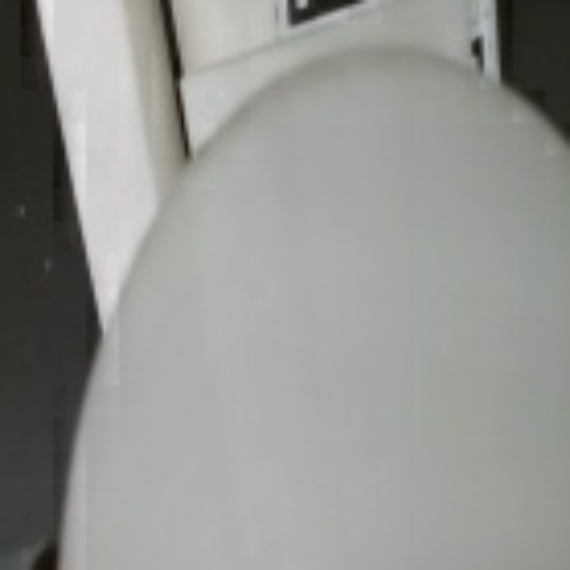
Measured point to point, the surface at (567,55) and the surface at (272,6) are 8.4 centimetres apart.
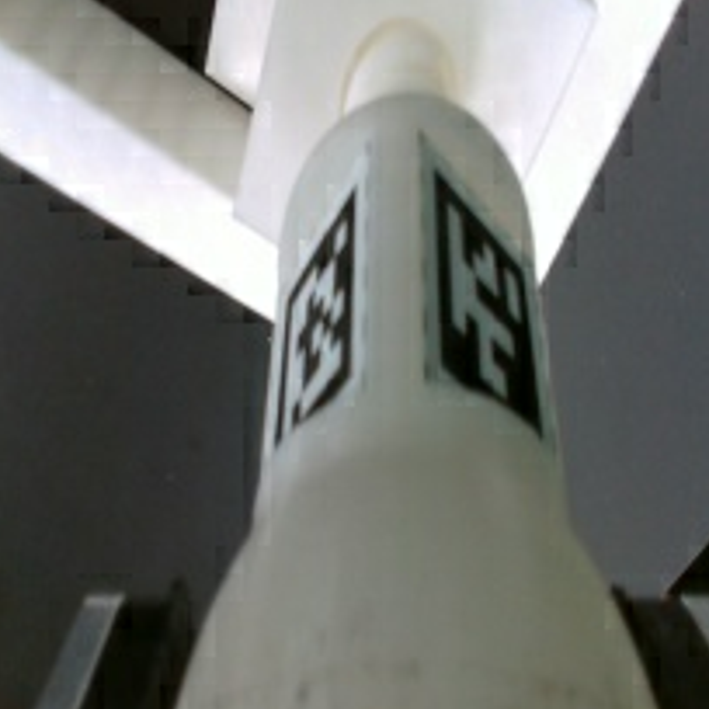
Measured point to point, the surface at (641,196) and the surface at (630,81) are 5.7 centimetres apart.
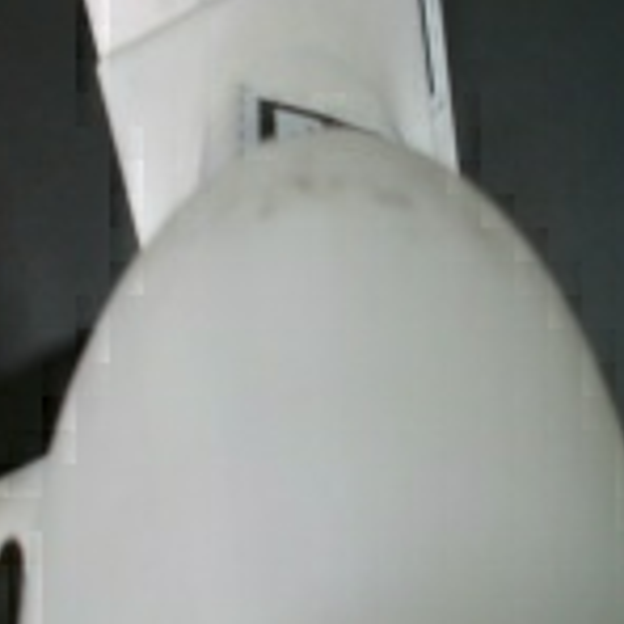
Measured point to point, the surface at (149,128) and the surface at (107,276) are 8.3 centimetres apart.
